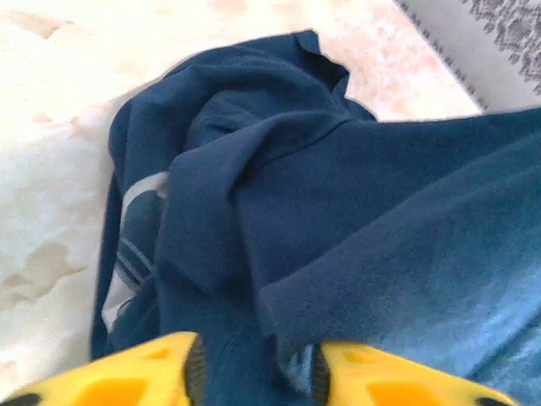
Looking through the camera, the surface at (319, 282) is about 9.2 centimeters away.
Straight-line distance, the surface at (154, 55) to the surface at (128, 119): 10.0 centimeters.
In camera coordinates, the surface at (128, 119) has a depth of 28.2 centimeters.
The surface at (154, 55) is at a depth of 35.3 centimeters.
Looking through the camera, the surface at (301, 86) is about 35.8 centimeters away.
